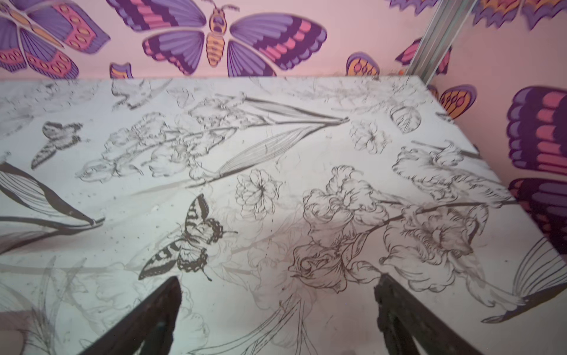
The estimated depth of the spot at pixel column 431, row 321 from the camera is 7 cm.
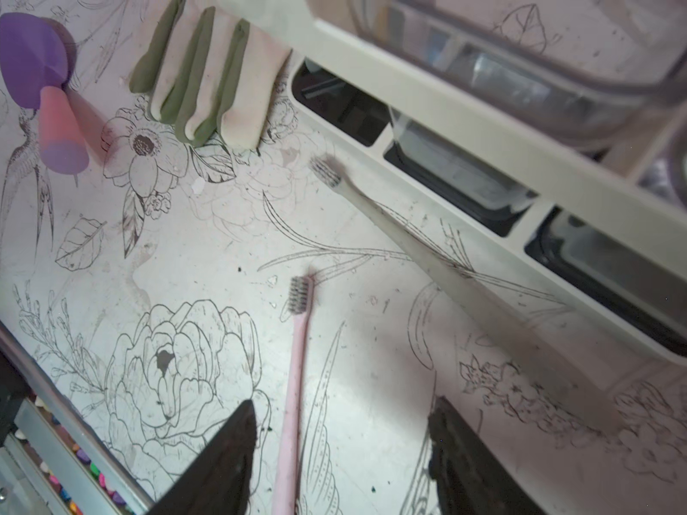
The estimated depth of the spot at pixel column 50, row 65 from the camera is 26 cm.
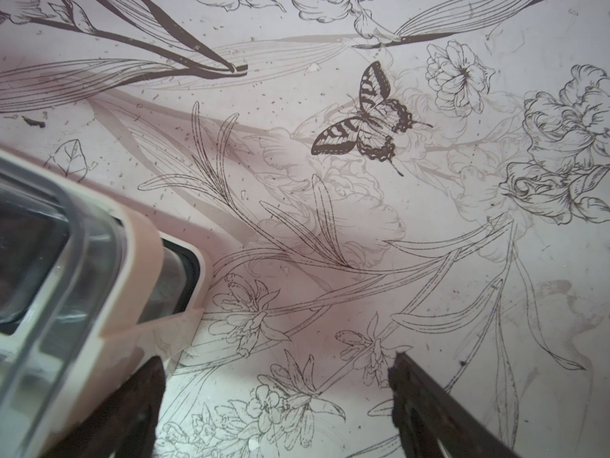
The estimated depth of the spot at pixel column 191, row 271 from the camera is 16 cm.
